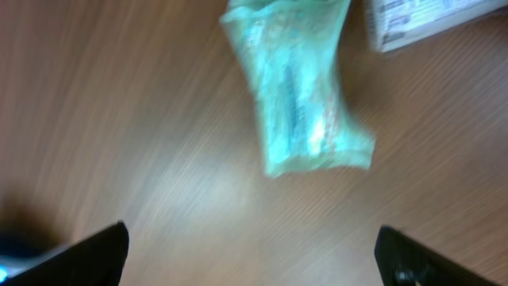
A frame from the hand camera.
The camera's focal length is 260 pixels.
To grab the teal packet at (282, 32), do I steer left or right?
right
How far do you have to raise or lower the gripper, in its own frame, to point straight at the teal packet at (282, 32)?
0.067 m up
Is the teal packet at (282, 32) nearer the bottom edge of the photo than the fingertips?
no
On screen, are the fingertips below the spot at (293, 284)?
no
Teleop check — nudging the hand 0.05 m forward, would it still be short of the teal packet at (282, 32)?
yes
